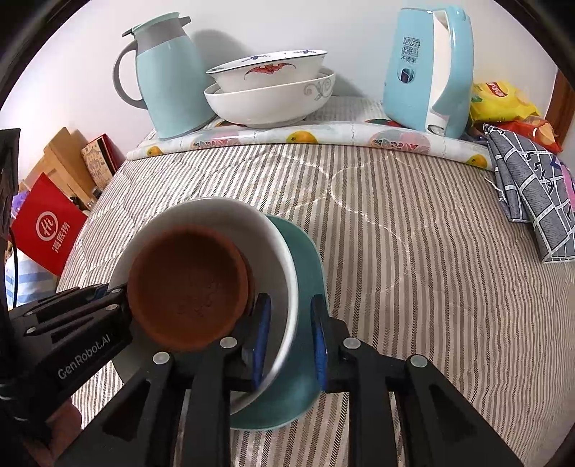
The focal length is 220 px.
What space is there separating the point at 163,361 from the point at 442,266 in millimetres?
206

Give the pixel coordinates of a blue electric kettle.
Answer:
(428,72)

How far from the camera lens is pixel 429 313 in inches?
5.71

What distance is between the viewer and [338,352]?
73mm

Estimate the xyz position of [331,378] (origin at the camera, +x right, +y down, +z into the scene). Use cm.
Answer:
(1.3, 4.4, 6.4)

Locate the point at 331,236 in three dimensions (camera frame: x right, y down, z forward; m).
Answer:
(0.034, -0.008, 0.191)

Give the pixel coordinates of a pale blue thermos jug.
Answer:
(169,83)

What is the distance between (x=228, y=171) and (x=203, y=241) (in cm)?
16.1

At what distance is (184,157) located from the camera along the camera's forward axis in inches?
11.40

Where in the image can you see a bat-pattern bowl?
(270,70)

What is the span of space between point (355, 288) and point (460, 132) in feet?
0.972

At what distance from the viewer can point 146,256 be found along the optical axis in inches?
4.27

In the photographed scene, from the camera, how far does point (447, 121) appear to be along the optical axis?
211 mm

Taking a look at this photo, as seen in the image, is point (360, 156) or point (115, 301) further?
point (360, 156)

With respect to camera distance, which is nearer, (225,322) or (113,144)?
(225,322)

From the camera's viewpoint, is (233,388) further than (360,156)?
No

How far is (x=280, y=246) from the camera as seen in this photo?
0.332ft

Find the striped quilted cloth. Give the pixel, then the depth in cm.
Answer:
(413,252), 17.4 cm

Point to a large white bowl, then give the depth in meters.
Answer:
(270, 104), 0.223 meters

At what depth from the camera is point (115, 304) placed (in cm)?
8.3

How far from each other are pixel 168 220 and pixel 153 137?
378 mm

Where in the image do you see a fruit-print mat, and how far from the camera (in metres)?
(323, 138), 0.247 metres

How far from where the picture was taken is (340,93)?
0.352m
